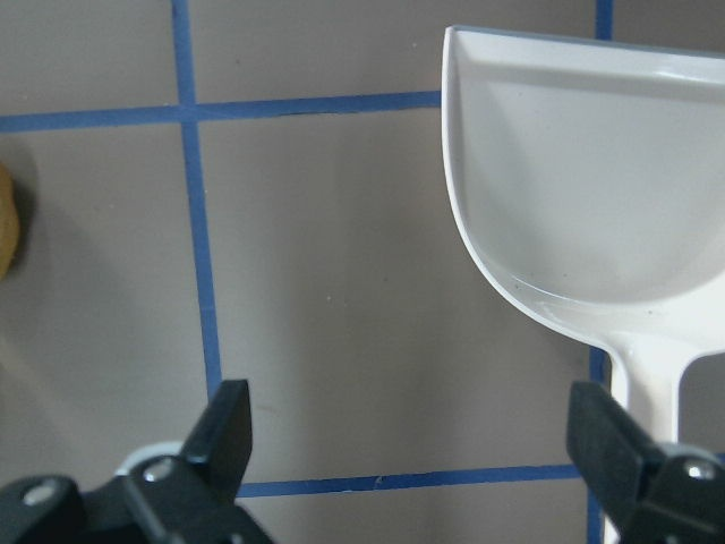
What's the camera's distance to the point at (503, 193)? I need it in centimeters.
About 30.6 centimeters from the camera.
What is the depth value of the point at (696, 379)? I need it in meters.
Somewhere near 0.325 meters.
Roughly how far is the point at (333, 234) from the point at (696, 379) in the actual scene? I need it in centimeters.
Roughly 24.2 centimeters in a straight line.
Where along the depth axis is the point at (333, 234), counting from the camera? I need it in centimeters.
The point at (333, 234) sits about 30.7 centimeters away.
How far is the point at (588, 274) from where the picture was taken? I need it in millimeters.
Estimated at 320 millimeters.
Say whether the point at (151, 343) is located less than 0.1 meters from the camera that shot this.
No
